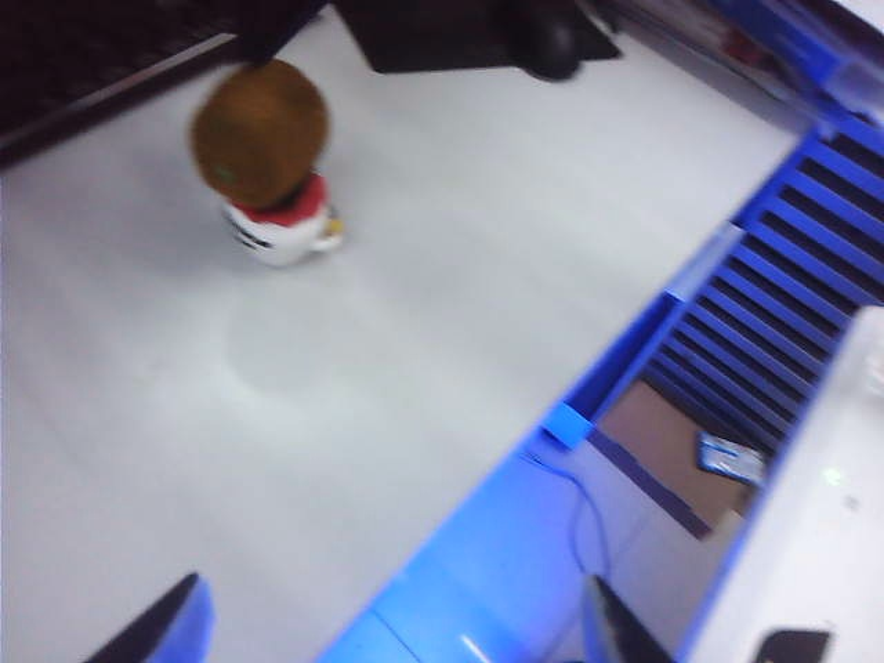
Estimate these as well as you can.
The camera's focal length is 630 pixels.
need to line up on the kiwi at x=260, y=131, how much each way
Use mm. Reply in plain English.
You point straight at the kiwi at x=260, y=131 after moving 76 millimetres left and 24 millimetres up.
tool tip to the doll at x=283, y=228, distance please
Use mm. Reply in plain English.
Distance from the claw tips to the doll at x=283, y=228 is estimated at 257 millimetres.
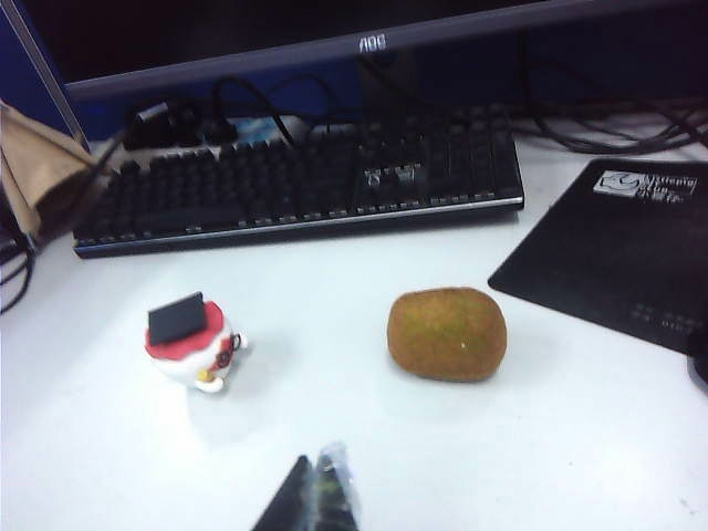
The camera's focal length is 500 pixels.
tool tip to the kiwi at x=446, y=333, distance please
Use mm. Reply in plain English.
Distance from the claw tips to the kiwi at x=446, y=333 is estimated at 195 millimetres.
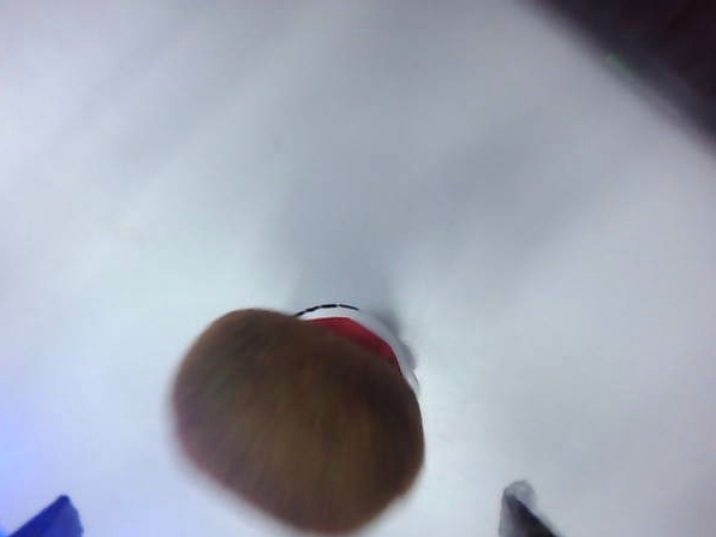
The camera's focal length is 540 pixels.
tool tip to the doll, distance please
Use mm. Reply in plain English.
Distance from the claw tips to the doll is estimated at 103 millimetres.
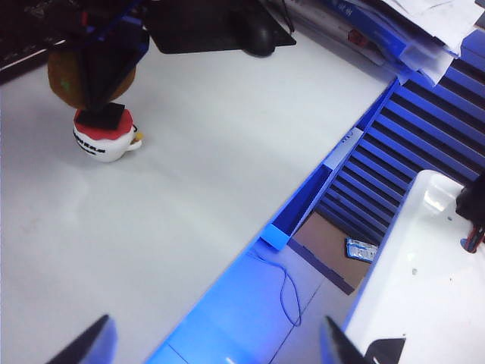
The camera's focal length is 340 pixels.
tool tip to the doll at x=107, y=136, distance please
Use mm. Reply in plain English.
Distance from the claw tips to the doll at x=107, y=136 is estimated at 266 millimetres.
